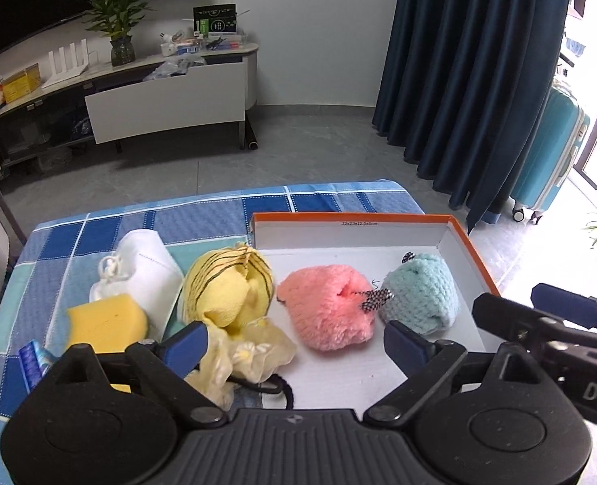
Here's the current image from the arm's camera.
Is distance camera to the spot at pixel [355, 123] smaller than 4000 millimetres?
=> yes
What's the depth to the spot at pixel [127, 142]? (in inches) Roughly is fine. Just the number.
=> 51
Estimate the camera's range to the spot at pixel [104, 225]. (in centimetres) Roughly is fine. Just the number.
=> 34
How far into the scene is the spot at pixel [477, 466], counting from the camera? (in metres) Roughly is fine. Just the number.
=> 0.04
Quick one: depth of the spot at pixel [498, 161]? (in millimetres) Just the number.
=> 812
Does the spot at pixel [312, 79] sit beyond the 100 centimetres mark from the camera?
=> yes
